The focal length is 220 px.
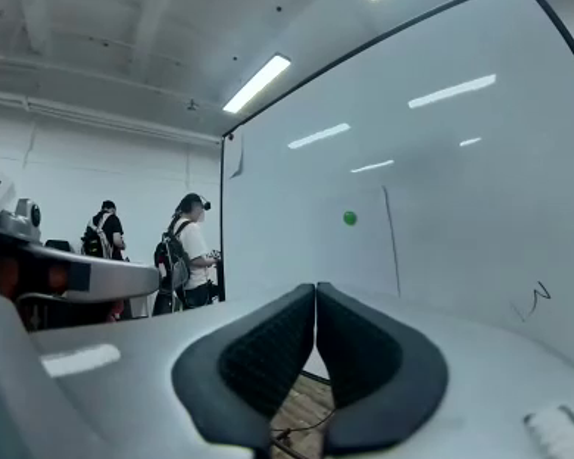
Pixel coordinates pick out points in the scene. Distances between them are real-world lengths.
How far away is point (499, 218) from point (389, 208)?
0.212 metres

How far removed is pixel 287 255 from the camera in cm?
66.2

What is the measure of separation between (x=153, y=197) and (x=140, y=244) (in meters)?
0.734

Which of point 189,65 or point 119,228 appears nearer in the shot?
point 119,228

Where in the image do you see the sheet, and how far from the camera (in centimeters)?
(364,246), 48.3 centimeters

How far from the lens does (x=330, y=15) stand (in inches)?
69.05

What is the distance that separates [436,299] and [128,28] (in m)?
3.694

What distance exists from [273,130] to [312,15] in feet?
7.754

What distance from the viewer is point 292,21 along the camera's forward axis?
6.301ft

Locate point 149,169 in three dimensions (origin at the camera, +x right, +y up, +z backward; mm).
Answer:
(-2196, 835, -3191)

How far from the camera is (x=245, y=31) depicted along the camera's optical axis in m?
2.093

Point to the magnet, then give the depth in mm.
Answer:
(351, 218), 504 mm

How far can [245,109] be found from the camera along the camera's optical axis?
3.584 meters

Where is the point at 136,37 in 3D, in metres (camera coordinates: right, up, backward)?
(-2.079, 2.297, -1.922)

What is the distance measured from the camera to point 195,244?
1.676 m

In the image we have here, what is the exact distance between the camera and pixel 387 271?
1.464 ft

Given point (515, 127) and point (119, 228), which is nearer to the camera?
point (515, 127)

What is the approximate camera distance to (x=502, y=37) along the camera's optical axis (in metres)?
0.201

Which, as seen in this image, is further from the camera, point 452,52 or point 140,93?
point 140,93
